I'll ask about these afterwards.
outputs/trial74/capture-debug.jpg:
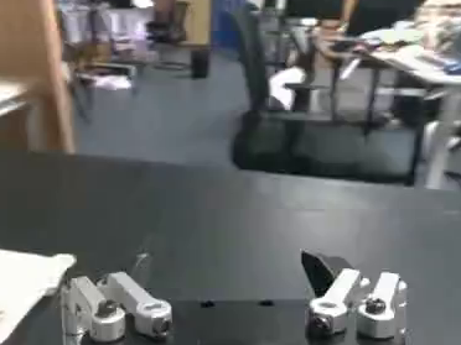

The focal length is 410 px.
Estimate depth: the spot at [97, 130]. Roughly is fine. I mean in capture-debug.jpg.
about 11ft
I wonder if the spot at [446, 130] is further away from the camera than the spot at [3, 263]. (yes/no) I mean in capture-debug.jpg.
yes
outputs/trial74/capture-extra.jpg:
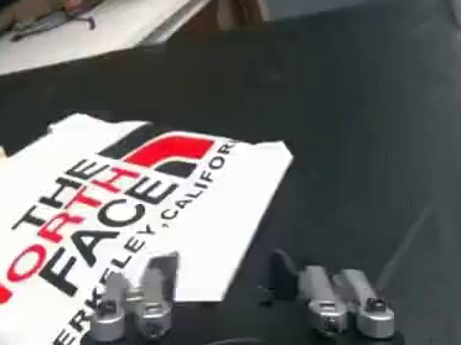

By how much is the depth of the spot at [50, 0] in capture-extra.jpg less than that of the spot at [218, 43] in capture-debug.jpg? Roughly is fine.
18ft
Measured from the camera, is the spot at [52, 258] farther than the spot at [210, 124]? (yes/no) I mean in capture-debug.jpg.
no
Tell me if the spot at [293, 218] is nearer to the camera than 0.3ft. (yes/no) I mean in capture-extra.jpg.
no
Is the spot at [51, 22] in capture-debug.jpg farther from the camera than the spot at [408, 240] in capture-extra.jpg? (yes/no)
yes
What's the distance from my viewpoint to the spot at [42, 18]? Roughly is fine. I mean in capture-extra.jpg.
about 5ft
